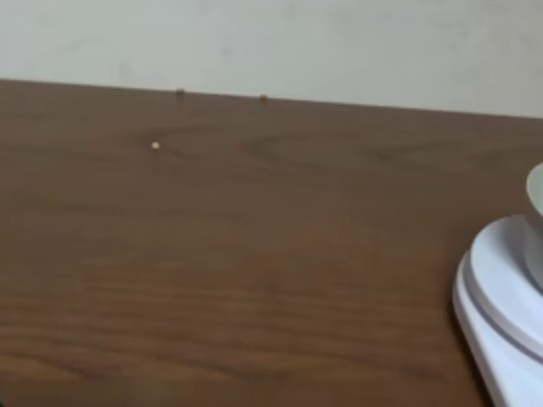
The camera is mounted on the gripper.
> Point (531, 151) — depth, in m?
The depth is 0.583 m.
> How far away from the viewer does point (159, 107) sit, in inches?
Depth: 22.6 in.
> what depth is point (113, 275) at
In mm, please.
Somewhere near 375 mm.
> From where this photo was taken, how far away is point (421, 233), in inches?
17.5 in from the camera.
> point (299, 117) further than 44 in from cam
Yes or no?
no
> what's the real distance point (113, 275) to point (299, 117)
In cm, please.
Best guess: 26.9 cm.
